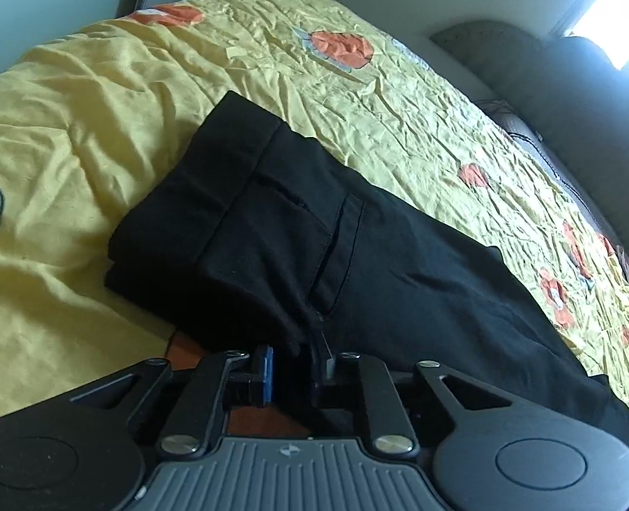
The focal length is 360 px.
Depth to the point at column 402, row 86, please. Use metres.
Answer: 0.517 meters
closer to camera: the point at column 245, row 299 or the black pants located at column 292, row 239?
Answer: The point at column 245, row 299
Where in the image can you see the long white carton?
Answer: Not in the image
Figure out whether the yellow flowered bedspread located at column 48, row 121 or the point at column 144, row 375 is nearer the camera.
Answer: The point at column 144, row 375
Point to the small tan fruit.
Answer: No small tan fruit visible
